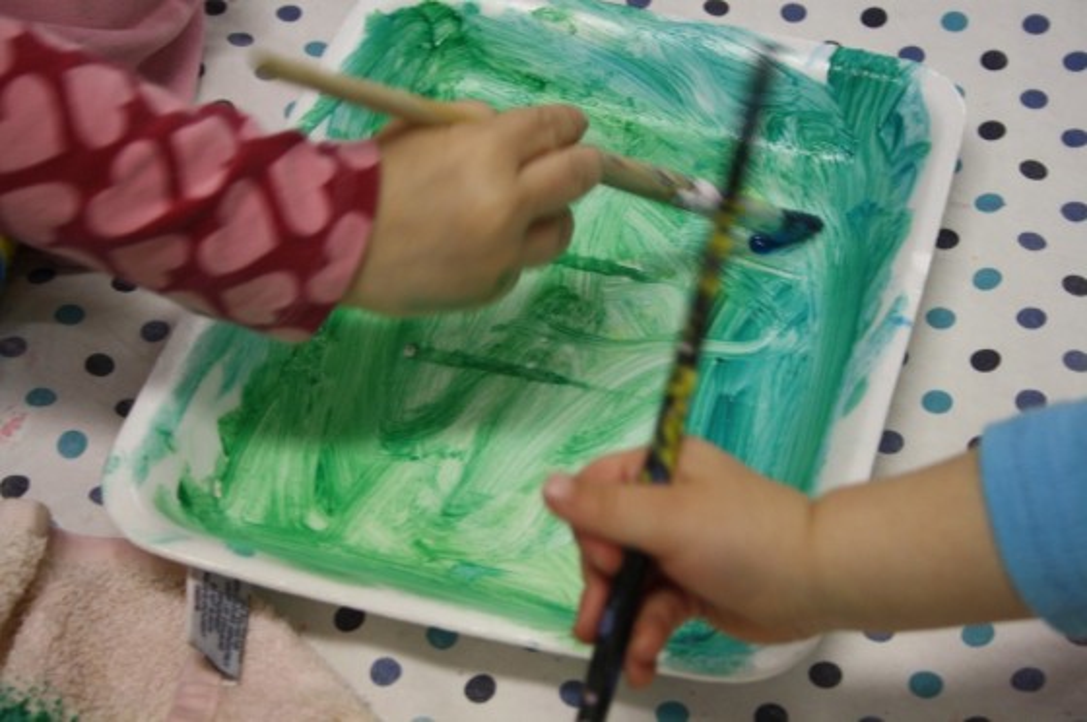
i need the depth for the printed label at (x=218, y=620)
Its depth is about 27.2 inches.
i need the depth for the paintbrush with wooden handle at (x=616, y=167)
Its depth is about 28.4 inches.
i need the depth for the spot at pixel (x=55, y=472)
Its depth is about 29.3 inches.
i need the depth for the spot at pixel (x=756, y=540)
Its depth is about 23.2 inches.
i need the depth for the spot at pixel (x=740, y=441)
Its depth is about 29.4 inches.
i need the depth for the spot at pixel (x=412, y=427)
Its depth is about 30.0 inches.
